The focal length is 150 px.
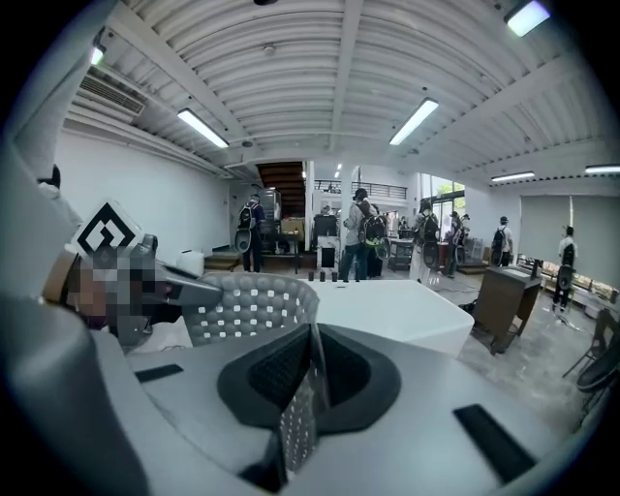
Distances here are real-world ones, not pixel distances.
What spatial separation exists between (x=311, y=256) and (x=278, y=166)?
8.021ft

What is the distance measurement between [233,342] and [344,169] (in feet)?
11.47

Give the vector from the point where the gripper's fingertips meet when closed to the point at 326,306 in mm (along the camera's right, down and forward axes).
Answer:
(90, 297, 767)

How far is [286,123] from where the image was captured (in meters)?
2.01

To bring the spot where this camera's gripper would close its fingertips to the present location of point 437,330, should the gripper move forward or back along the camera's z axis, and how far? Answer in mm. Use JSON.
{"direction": "forward", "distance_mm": 445}

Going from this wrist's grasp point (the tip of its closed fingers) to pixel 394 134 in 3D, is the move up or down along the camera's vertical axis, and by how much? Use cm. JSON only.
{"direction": "up", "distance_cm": 186.2}

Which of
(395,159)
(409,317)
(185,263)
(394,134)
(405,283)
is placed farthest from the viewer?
(395,159)

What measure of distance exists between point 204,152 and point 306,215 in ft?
9.23

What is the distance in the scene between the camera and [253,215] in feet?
8.35

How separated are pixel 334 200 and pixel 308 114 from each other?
7.229ft

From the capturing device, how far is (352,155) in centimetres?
284.9

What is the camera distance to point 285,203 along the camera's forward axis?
152.89 inches

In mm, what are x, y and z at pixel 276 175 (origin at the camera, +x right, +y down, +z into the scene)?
(-1004, -2027, 3656)

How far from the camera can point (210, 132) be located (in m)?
1.53

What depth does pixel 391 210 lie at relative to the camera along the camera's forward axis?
4071 mm

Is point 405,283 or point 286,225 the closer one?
point 405,283

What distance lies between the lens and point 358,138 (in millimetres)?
2381

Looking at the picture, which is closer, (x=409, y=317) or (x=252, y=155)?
(x=409, y=317)

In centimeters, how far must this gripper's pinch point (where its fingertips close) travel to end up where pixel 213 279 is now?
16.1

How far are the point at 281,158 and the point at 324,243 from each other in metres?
2.15

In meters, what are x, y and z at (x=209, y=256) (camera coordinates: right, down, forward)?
(-2.705, 0.153, 3.343)

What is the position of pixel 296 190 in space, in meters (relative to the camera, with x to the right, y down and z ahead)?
(-0.449, -1.621, 3.764)

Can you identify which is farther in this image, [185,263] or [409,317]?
[185,263]

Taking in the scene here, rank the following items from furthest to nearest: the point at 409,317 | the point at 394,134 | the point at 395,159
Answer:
1. the point at 395,159
2. the point at 394,134
3. the point at 409,317

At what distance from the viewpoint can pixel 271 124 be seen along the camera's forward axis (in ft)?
6.61

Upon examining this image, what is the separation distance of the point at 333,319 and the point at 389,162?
11.713 feet

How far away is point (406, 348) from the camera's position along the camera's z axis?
0.06m
